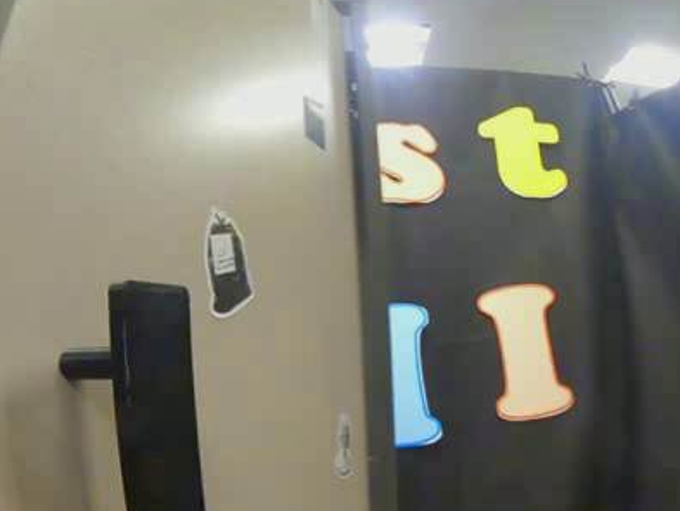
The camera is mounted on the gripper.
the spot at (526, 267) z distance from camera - 1.21 m
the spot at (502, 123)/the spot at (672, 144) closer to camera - The spot at (672, 144)
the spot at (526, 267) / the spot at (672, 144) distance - 0.49 m
